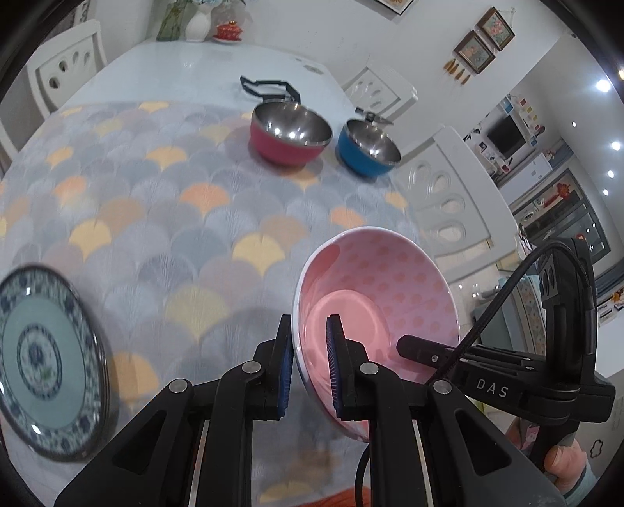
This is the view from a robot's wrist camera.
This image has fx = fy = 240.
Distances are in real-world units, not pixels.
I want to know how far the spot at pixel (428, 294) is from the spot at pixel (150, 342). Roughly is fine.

0.24 m.

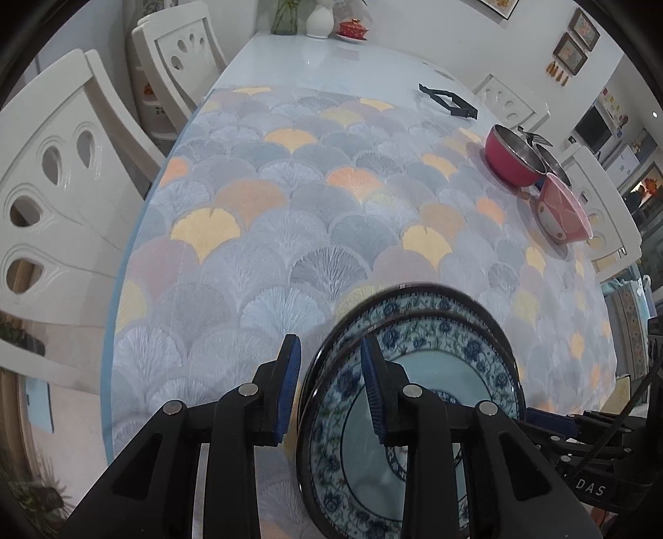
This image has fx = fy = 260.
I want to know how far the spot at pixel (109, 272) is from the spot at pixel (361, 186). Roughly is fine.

0.32 m.

